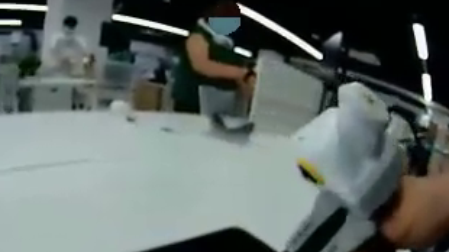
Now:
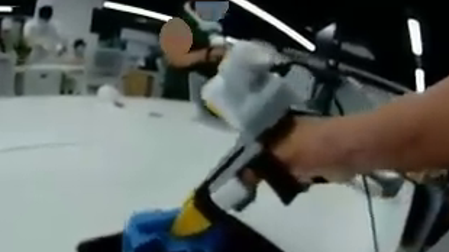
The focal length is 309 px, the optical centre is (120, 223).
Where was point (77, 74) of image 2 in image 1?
[88, 88]
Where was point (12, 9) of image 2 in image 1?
[21, 22]
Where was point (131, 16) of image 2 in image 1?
[138, 28]
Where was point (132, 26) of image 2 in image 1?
[140, 38]
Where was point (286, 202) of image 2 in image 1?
moved
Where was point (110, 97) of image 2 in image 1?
[123, 112]
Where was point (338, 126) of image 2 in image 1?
moved
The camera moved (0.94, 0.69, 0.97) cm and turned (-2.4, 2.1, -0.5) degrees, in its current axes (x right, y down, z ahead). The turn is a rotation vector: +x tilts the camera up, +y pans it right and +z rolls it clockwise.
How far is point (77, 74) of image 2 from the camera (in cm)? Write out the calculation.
In image 1: (88, 88)
Lens distortion: too large to triangulate
Depth ≈ 283.2 cm
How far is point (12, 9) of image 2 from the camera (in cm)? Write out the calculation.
In image 1: (21, 22)
Lens distortion: too large to triangulate
Depth ≈ 431.6 cm
